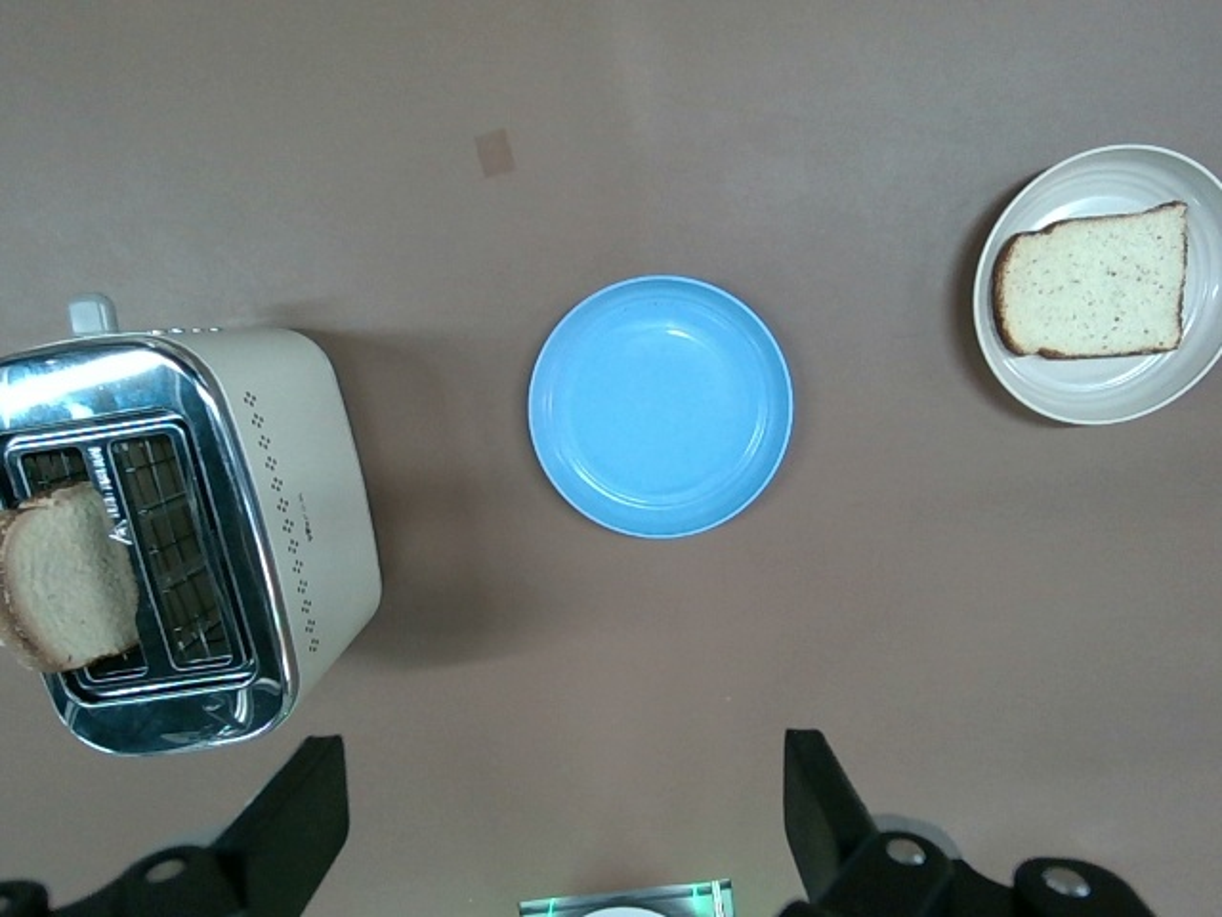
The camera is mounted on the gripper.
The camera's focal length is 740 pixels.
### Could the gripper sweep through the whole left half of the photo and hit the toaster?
yes

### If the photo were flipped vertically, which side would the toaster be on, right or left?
left

